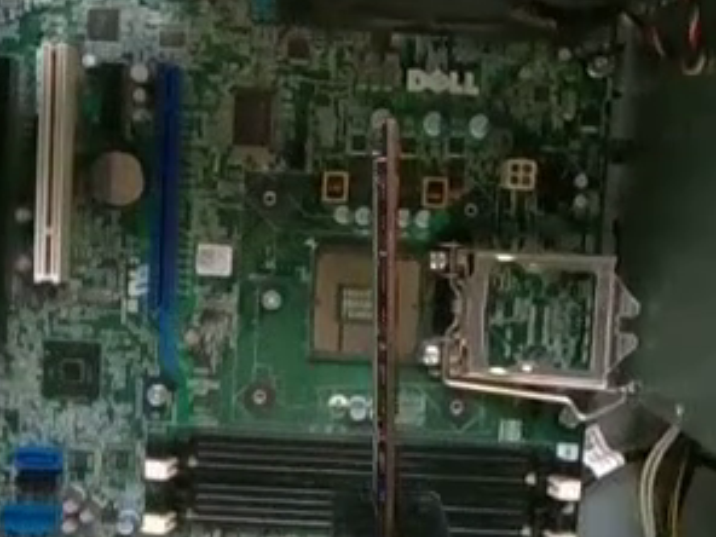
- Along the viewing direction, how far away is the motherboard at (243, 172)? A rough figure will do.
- It's roughly 36 centimeters from the lens.
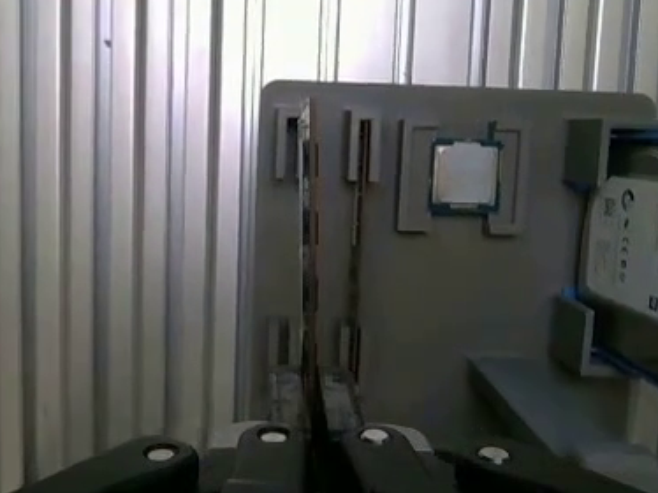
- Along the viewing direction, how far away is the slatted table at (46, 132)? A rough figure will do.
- It's roughly 35 centimeters from the lens.
